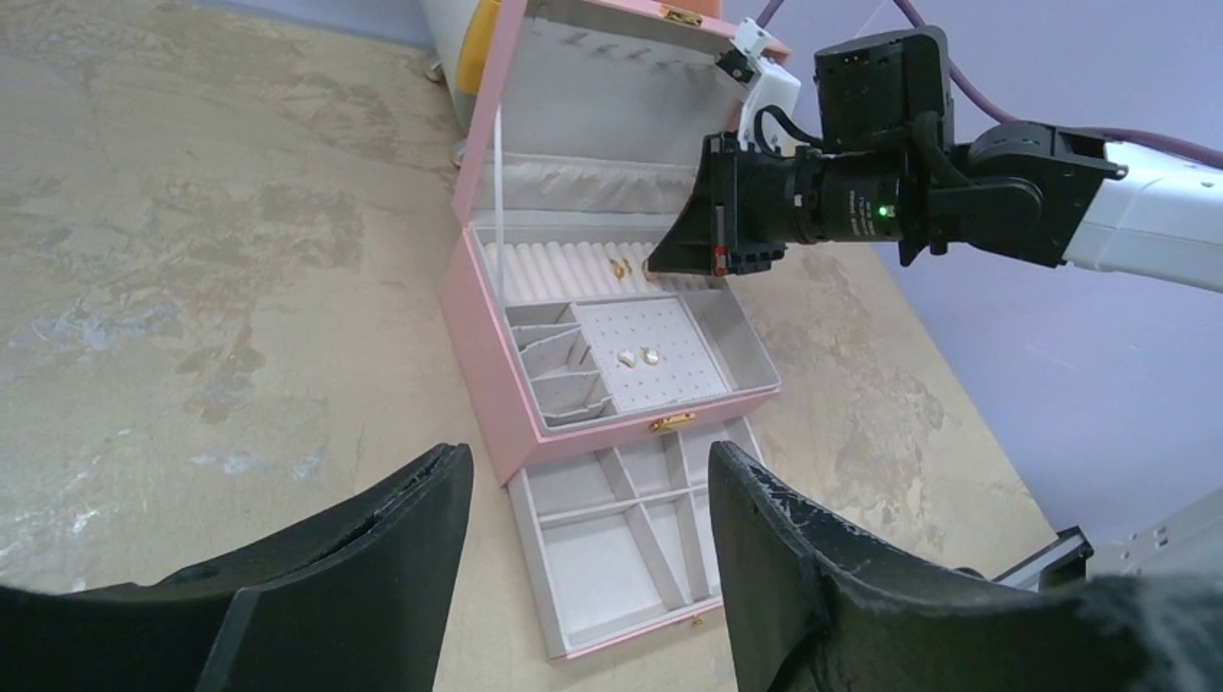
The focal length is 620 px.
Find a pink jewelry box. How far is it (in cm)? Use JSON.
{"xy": [617, 366], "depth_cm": 45.0}
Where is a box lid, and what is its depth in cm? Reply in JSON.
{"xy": [609, 94], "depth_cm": 44.0}
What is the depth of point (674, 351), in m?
0.49
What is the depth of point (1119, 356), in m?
0.69
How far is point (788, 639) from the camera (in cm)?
8.1
